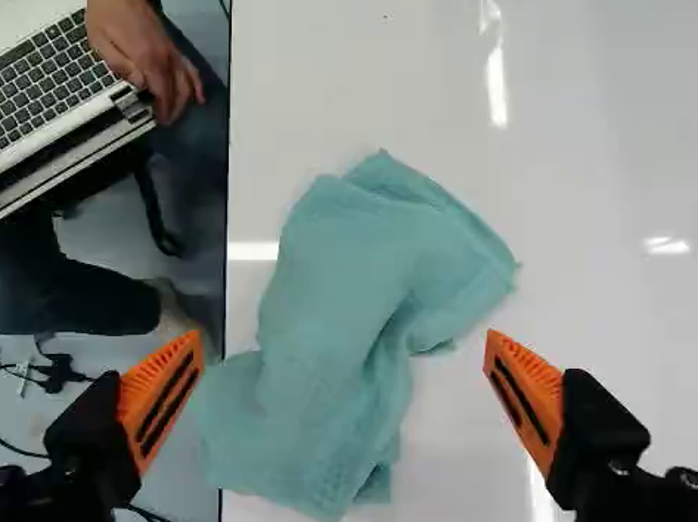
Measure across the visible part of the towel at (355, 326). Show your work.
True size ≈ 24.1 cm
Edges: (256, 493), (439, 187)
Size in the image = √((439 − 256)² + (493 − 187)²) = 357 px
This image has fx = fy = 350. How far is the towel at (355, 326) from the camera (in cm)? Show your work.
Distance = focal length × true size ÷ size in the image = 350 × 24.1 ÷ 357 = 23.6 cm
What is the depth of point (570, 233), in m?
0.27
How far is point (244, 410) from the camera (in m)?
0.22
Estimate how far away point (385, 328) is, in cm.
22.5
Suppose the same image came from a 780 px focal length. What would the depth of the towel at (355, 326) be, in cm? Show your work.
Distance = focal length × true size ÷ size in the image = 780 × 24.1 ÷ 357 = 52.7 cm
